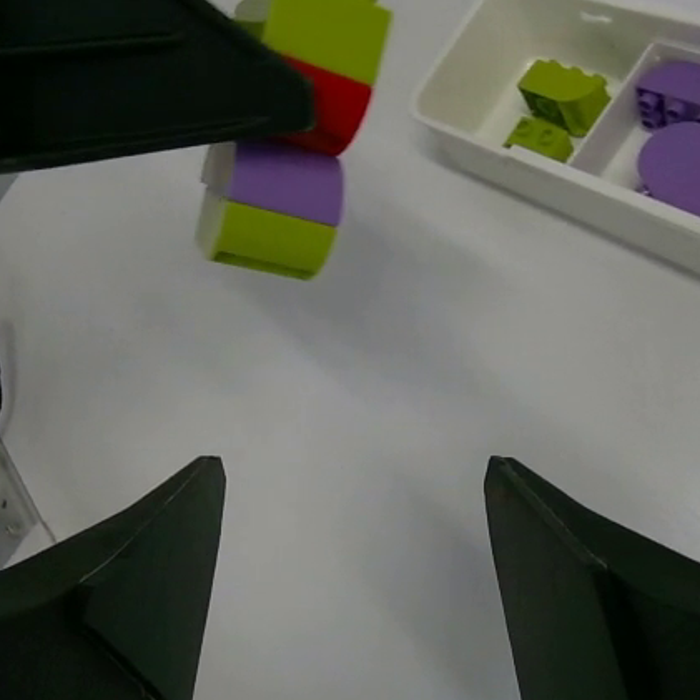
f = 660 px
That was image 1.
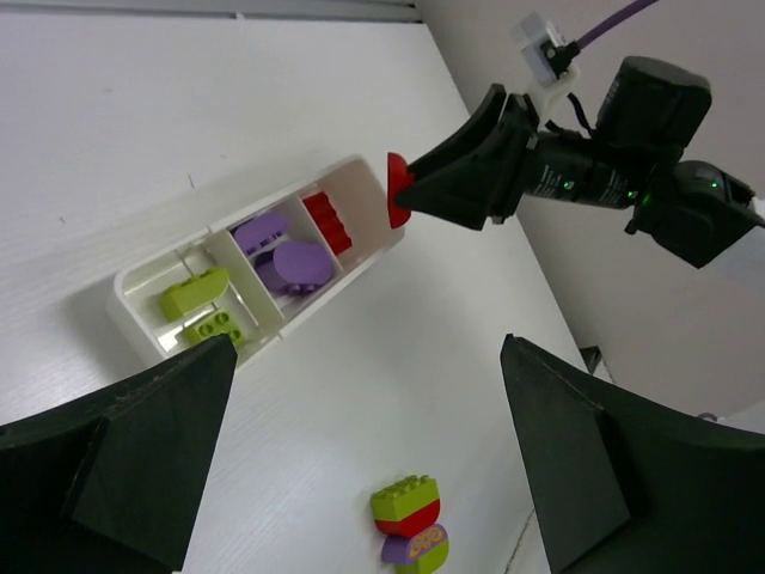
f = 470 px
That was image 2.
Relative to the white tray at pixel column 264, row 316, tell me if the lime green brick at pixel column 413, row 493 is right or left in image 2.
Right
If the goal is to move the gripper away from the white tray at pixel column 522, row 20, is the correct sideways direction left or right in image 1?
Left
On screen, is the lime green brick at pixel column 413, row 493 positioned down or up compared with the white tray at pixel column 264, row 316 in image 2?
Down
